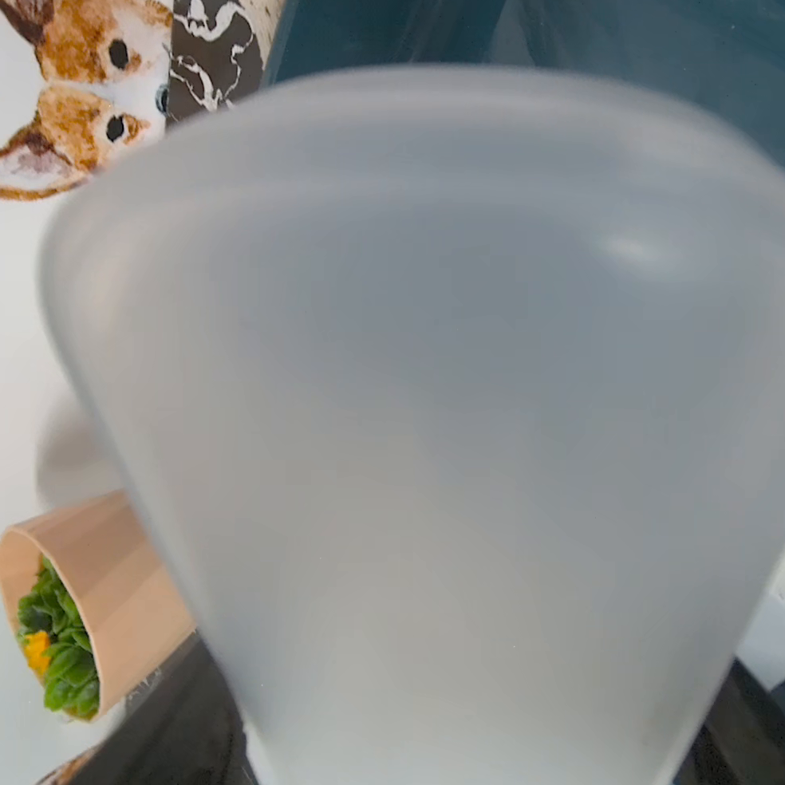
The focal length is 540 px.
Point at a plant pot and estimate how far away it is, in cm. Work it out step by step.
Pixel: (136, 619)
Opposite edges: (41, 515), (135, 686)
Span in pixels = √((135 − 41)² + (686 − 515)²) = 195 px
Actual span ≈ 12.6 cm
Depth = focal length × actual span / span in pixels = 540 × 12.6 / 195 = 34.9 cm
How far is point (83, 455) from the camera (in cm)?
49.6
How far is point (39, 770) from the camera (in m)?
0.637
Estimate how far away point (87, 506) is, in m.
0.387
